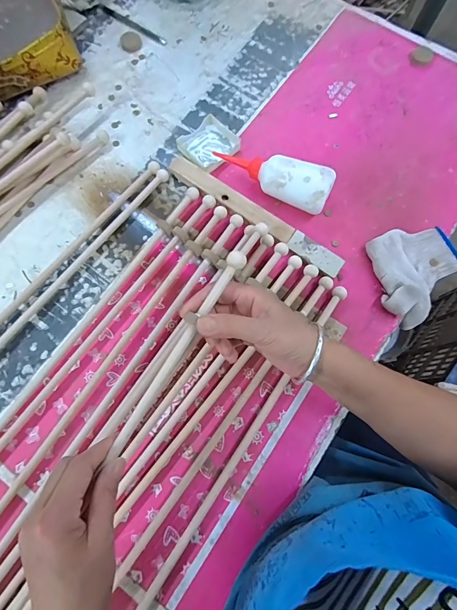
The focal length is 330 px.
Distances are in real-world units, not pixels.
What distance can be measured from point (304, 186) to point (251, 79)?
0.839ft

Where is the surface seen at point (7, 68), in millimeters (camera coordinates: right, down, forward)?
(-322, -345, 484)

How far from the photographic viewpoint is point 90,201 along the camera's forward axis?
1.639 feet

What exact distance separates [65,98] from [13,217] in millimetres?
223

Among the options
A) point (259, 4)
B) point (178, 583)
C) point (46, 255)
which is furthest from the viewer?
point (259, 4)

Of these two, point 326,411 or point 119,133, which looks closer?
point 326,411

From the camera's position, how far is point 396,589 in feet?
0.72

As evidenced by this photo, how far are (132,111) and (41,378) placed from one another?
1.429 feet

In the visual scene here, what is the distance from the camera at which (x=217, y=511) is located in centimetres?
39.1

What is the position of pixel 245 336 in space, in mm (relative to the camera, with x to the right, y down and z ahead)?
(15, 29, 308)

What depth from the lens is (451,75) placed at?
1.840 feet

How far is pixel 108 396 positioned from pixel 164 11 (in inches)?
26.34

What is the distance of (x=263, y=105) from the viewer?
1.805 feet

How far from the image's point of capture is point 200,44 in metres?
0.58

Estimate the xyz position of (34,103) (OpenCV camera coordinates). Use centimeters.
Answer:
(-30.8, -31.9, 52.7)

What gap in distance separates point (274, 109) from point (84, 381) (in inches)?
20.06

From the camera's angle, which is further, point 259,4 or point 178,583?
point 259,4

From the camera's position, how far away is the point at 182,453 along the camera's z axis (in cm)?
40.8

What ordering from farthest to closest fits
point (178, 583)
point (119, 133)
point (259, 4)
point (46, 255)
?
point (259, 4)
point (119, 133)
point (46, 255)
point (178, 583)

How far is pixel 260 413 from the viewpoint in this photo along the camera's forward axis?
42.1 centimetres

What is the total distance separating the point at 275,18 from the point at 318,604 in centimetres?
81.8

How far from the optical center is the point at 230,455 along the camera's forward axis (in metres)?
0.41

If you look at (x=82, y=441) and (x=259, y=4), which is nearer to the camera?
(x=82, y=441)
